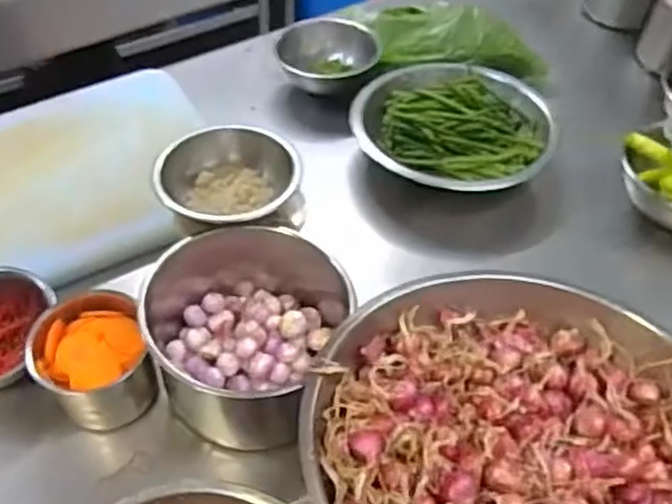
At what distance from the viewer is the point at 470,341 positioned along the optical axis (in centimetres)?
64.9

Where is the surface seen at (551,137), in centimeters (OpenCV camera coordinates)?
(26.4, -14.4, 92.8)

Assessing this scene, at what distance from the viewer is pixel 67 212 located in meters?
0.893

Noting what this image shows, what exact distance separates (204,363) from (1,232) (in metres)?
0.370

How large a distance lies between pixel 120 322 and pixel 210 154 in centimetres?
21.3

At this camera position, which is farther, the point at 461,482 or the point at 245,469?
the point at 245,469

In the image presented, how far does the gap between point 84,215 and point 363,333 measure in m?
0.475

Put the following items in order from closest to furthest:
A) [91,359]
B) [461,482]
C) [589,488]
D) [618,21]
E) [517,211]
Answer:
[461,482] → [589,488] → [91,359] → [517,211] → [618,21]

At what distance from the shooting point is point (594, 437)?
1.954 feet

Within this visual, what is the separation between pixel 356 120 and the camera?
3.084 feet

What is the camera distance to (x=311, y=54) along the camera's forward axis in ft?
3.517

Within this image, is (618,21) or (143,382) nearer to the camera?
(143,382)

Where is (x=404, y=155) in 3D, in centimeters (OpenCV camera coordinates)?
(8.4, -12.6, 92.2)

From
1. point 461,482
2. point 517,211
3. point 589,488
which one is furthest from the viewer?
point 517,211

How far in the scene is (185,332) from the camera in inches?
28.16

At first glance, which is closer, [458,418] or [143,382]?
[458,418]

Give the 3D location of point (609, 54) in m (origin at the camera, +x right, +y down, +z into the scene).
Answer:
(0.444, -0.329, 1.248)

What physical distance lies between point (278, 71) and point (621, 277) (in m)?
0.557

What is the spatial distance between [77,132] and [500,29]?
2.134 feet

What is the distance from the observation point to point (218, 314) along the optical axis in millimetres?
727

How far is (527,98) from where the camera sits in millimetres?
966

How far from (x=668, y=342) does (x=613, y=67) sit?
74.8 cm

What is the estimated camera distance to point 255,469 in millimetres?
693
